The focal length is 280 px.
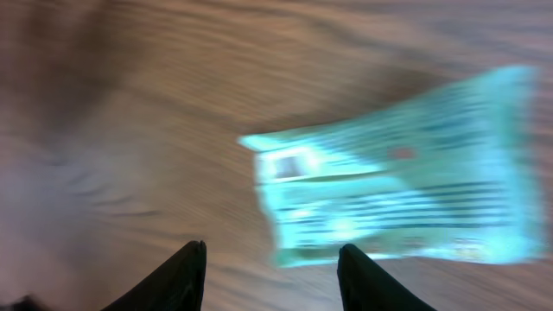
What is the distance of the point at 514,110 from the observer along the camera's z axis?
0.395ft

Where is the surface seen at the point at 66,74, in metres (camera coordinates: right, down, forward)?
(-0.184, -0.071, 0.246)

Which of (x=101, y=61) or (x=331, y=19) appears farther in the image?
(x=101, y=61)

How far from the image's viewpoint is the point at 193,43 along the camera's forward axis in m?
0.19

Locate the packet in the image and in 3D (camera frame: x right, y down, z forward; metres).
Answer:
(406, 199), at (0.068, 0.023, 0.144)

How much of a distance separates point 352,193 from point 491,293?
79 millimetres

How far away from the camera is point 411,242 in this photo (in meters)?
0.15

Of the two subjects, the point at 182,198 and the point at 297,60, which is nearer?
the point at 297,60

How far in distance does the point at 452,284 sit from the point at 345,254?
0.305ft

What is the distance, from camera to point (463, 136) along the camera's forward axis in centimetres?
13.0

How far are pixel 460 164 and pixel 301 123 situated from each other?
8.2 centimetres

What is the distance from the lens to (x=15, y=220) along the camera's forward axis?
32.6cm

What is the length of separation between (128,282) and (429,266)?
24.6 centimetres

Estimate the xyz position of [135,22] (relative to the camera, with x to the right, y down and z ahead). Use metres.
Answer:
(-0.102, -0.098, 0.205)

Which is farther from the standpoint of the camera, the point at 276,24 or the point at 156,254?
the point at 156,254

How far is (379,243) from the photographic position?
15.3cm

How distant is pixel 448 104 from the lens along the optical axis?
13.0 centimetres

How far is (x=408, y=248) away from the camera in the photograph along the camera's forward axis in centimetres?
14.7
